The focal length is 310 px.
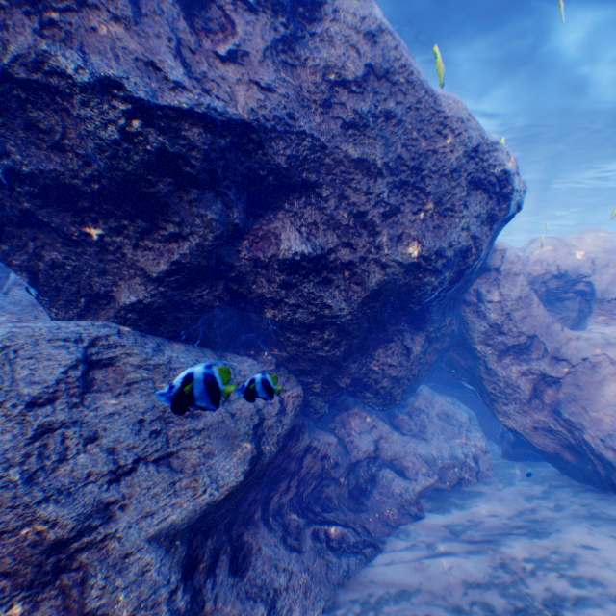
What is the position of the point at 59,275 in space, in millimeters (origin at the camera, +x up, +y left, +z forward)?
(358, 2761, 3418)

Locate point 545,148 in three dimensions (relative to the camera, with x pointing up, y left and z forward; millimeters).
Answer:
(8255, -12295, 15961)

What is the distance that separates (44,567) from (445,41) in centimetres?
1469

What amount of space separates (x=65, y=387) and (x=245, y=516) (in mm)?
2956

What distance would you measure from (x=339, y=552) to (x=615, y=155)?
22354 mm

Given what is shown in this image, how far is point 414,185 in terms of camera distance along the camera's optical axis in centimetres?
434

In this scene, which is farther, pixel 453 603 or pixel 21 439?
pixel 453 603

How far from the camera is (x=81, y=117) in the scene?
8.68 feet

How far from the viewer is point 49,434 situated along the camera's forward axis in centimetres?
278

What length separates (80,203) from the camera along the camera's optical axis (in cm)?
312

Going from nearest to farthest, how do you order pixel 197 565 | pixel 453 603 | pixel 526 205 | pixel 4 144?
1. pixel 4 144
2. pixel 197 565
3. pixel 453 603
4. pixel 526 205

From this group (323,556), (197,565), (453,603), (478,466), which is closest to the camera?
(197,565)

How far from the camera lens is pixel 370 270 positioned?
4.30m

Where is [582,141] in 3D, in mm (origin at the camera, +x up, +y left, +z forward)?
(8082, -13299, 14906)

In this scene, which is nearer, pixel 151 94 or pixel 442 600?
pixel 151 94

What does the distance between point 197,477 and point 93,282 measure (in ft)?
8.19

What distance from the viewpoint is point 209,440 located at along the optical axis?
3.73 metres

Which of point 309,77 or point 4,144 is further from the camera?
point 309,77

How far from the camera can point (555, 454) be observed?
6.09 m

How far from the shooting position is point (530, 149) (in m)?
16.2

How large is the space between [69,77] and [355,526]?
694 centimetres

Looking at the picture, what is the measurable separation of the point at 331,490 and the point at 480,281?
5313mm

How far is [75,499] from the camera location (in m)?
2.75
